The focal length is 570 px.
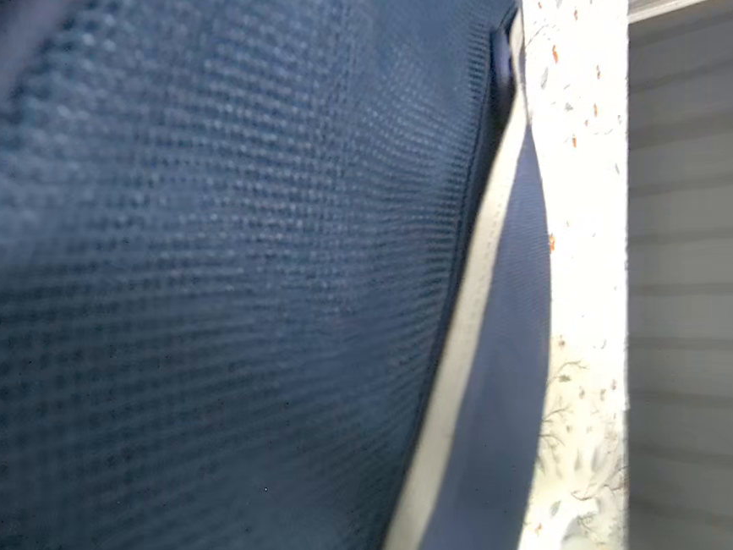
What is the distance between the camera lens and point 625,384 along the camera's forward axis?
628 mm

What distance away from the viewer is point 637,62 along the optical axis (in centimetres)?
75.1

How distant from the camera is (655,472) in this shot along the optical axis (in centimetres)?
66.4

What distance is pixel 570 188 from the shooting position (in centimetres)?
51.9

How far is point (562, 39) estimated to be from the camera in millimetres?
518

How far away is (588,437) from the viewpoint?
53.3 centimetres

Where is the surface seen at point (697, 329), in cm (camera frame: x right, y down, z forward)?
(35.7, 5.7, 66.3)

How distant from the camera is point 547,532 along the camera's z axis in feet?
1.482

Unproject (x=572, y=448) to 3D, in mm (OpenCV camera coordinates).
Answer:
(172, 138, 504)

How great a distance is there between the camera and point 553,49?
0.504 m

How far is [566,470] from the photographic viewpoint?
489 mm

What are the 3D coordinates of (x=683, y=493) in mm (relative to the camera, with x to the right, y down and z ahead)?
(335, 220, 646)
